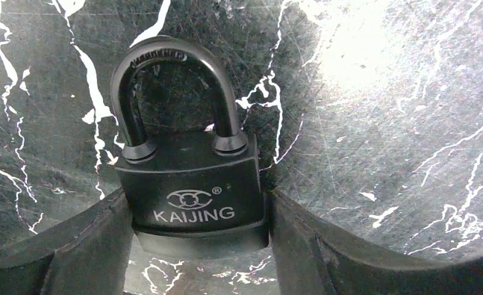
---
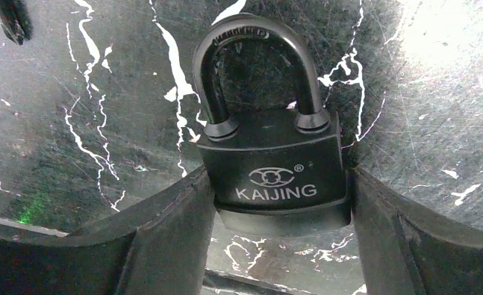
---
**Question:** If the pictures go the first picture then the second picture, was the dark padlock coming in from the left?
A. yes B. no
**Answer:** A

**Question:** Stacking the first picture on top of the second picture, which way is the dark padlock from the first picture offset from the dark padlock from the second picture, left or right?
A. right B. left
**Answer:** B

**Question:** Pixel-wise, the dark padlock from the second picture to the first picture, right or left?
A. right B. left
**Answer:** B

